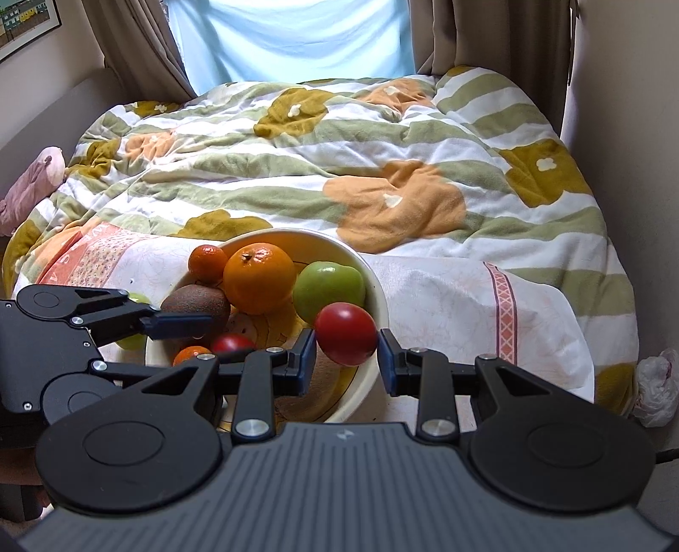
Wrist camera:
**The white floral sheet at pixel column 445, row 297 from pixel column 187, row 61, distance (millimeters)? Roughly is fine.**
About 1743 mm

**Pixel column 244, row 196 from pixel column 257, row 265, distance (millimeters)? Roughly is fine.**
About 503 mm

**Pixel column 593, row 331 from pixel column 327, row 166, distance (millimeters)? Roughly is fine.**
About 641 mm

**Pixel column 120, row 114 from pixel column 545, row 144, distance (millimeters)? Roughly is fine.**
About 1643 mm

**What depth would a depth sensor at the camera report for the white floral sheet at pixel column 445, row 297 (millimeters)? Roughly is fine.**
About 258 mm

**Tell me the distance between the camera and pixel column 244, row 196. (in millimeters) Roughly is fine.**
About 693 mm

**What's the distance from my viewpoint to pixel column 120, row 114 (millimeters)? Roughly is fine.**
About 1076 mm

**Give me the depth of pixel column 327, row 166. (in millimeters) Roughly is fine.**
About 723 mm

